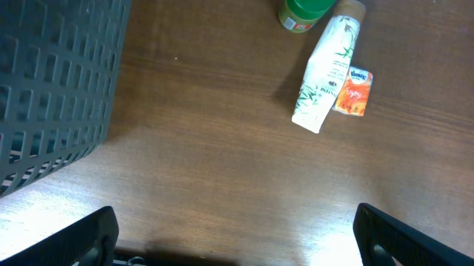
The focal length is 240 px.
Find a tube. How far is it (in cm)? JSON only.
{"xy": [331, 55], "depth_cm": 38.5}
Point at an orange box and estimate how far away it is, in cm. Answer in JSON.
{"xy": [351, 102], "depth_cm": 40.0}
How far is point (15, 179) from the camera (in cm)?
21.0
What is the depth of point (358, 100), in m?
0.40
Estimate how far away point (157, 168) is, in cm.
41.7
